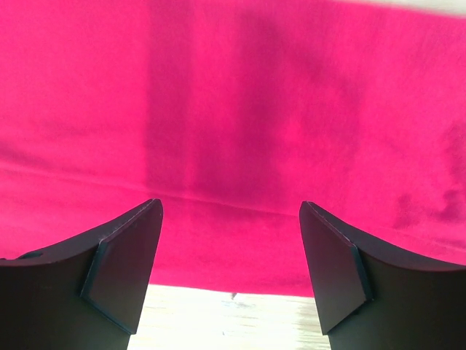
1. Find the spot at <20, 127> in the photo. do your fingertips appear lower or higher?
The fingertips are lower in the photo.
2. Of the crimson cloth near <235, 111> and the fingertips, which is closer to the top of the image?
The crimson cloth near <235, 111> is nearer the top of the image than the fingertips.
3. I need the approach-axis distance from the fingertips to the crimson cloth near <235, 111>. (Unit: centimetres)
Around 6.3 centimetres to go.
